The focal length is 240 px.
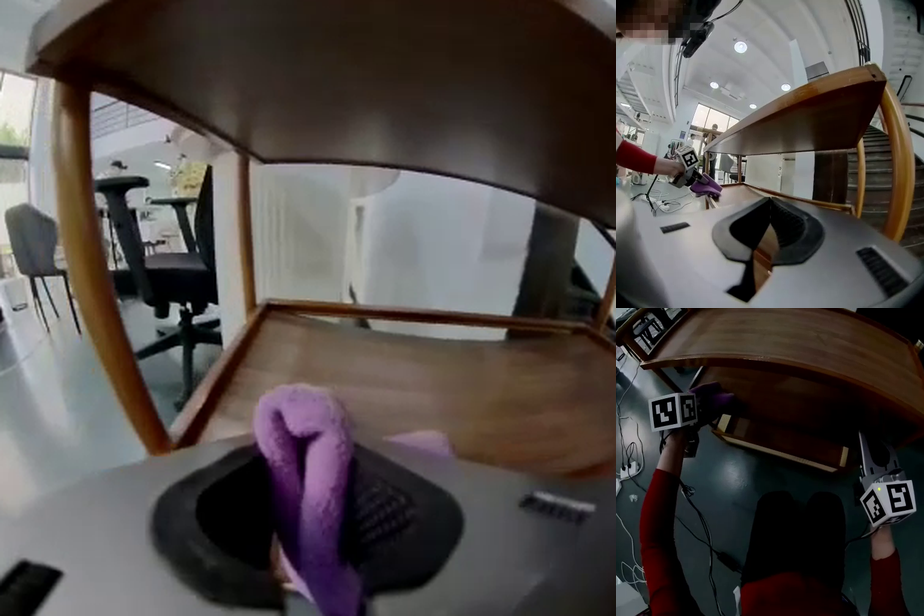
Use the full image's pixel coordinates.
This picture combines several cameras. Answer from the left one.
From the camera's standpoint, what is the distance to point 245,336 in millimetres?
279

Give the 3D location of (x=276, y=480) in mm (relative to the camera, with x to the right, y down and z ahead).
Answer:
(-11, 64, 75)

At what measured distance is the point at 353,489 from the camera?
0.074 meters

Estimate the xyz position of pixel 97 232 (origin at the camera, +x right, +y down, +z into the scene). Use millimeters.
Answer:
(-98, -36, 86)

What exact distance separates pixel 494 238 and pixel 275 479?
0.470 meters

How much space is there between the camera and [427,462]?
7.0 cm

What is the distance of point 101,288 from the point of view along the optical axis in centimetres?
9.2

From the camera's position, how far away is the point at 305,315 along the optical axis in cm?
35.6

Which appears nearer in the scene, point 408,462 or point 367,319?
point 408,462

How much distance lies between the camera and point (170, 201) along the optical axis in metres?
1.016

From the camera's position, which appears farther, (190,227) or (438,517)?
(190,227)

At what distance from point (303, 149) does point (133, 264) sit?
0.598 metres

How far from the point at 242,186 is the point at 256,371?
0.748 ft

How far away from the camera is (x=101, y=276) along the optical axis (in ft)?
0.300

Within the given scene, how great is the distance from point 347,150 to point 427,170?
4.89 inches

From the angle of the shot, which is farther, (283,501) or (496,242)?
(496,242)

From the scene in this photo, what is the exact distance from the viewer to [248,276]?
12.41 inches
